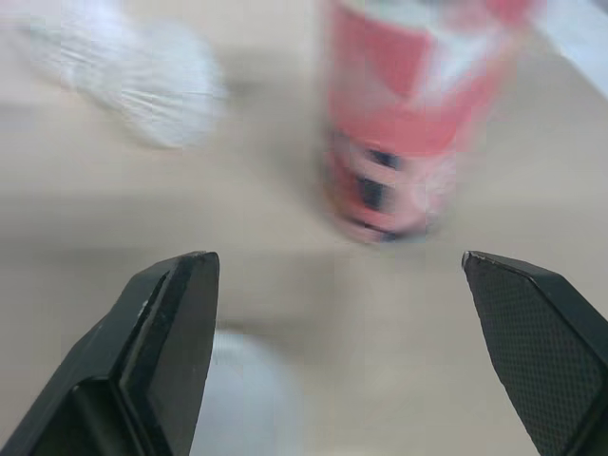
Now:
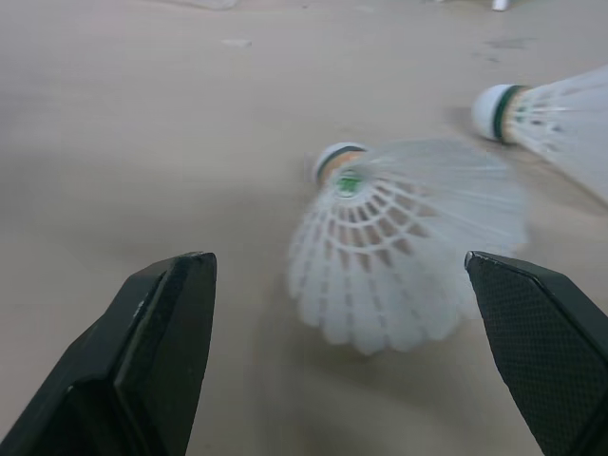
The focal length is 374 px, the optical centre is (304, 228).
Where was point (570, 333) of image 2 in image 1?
on the gripper
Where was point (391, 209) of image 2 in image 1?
out of view
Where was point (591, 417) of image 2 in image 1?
on the gripper
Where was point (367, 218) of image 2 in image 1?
out of view
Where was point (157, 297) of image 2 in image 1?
on the gripper
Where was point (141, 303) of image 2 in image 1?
on the gripper
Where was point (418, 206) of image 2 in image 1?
out of view
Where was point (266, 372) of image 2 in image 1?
out of view
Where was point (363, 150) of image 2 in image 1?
out of view
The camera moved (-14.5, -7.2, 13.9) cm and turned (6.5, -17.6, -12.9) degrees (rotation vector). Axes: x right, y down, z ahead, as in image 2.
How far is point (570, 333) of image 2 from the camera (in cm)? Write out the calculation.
In image 1: it moves with the camera, so can't triangulate
Depth by eye ≈ 6.4 cm
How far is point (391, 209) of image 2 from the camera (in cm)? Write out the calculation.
In image 1: out of view, so can't triangulate
Depth by eye ≈ 15.0 cm
